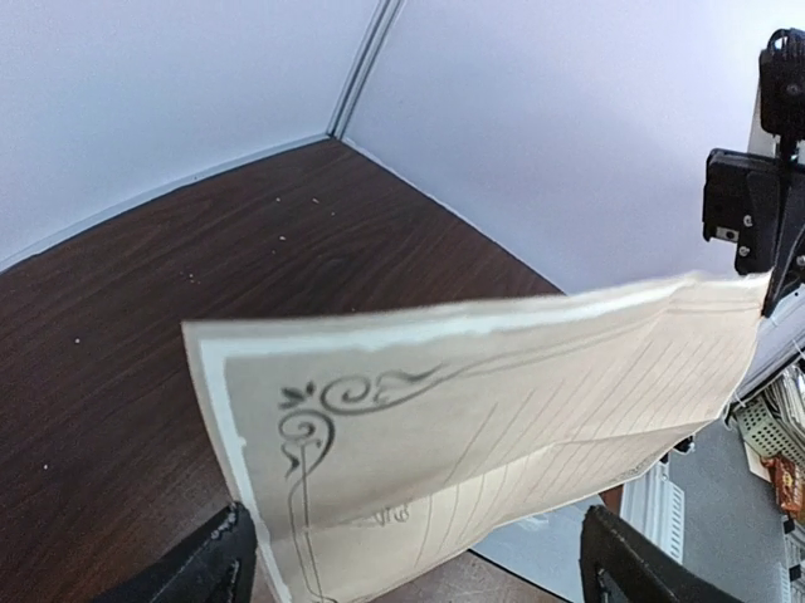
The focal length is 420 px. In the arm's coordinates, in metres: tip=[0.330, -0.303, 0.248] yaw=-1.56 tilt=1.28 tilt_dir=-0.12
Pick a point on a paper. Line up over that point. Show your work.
Paper: at (345, 430)
Going straight down, the gripper lands: below the picture
Offset right in the picture ~ -0.025 m
Offset up in the picture ~ 0.013 m
Picture right, in the arm's axes = (cos(yaw), sin(yaw)) = (cos(-1.56), sin(-1.56)) = (0.011, -1.000)
Picture up, in the arm's axes = (-sin(yaw), cos(yaw)) = (1.000, 0.011)
Move = offset right * picture right + offset up * picture up = -0.025 * (0.011, -1.000) + 0.013 * (1.000, 0.011) = (0.013, 0.025) m
Target = tip + move = (0.330, -0.303) + (0.013, 0.025) = (0.343, -0.278) m
Distance to move = sqrt(0.013**2 + 0.025**2) = 0.028 m
Already lined up (within 0.02 m)? 0.028 >= 0.02, so no
